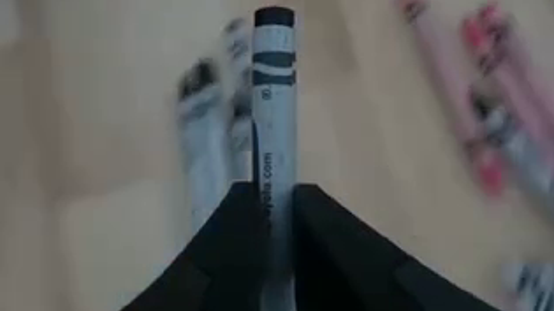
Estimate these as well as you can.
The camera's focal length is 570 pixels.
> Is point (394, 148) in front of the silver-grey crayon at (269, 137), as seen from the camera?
nope
